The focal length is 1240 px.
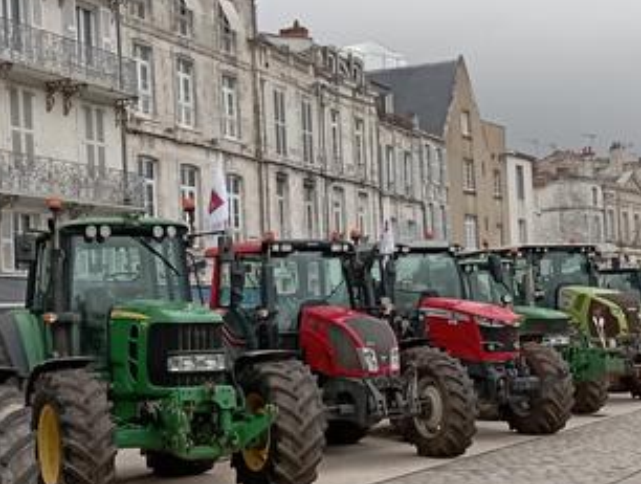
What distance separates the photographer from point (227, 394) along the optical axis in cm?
964

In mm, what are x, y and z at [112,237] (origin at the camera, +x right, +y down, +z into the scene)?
(-1773, -33, 10480)

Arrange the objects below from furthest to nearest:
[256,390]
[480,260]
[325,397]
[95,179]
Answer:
[95,179] → [480,260] → [325,397] → [256,390]

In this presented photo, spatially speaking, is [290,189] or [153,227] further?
[290,189]

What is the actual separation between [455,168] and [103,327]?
39941 mm

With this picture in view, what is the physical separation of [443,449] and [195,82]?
72.6 ft

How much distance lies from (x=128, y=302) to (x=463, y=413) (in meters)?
3.76

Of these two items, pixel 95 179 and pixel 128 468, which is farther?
pixel 95 179

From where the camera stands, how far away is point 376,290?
13.4 m

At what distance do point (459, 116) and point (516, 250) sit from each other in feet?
106

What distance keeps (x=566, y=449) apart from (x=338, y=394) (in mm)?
2384

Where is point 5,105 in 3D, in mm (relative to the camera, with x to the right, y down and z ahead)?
(-6726, -2895, 26366)

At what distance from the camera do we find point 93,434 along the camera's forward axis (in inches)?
347

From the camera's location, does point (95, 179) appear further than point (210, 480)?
Yes

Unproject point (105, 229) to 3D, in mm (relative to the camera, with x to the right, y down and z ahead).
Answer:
(-1810, -103, 10389)

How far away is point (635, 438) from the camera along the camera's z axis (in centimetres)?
1310

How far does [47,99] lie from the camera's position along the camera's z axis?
27.5 meters

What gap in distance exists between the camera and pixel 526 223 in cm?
5660

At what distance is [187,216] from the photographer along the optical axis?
12.4 meters

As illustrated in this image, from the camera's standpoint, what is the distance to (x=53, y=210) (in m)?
10.5

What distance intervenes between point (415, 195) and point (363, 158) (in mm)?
4572

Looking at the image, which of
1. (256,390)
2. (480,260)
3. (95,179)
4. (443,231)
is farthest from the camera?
(443,231)

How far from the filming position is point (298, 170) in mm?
37355
